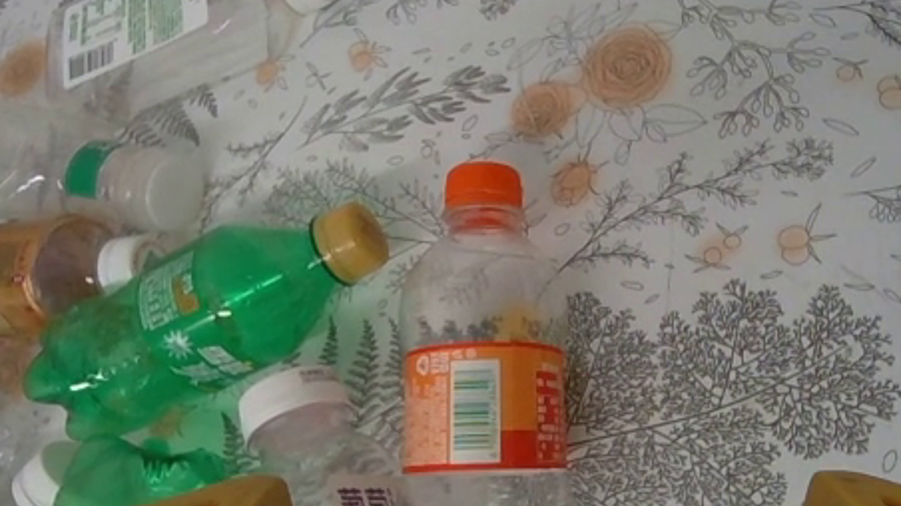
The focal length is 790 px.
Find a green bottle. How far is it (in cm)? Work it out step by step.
Pixel: (230, 303)
Opposite edges: (31, 398), (380, 233)
Size in pixels = √((380 − 31)² + (398 − 233)²) = 386 px
Real size ≈ 16.2 cm
Depth = focal length × real size / size in pixels = 790 × 16.2 / 386 = 33.2 cm
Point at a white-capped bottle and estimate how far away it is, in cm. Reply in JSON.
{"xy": [216, 10], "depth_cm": 37.7}
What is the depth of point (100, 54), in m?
0.396
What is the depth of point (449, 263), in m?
0.283
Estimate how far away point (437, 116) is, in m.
0.365
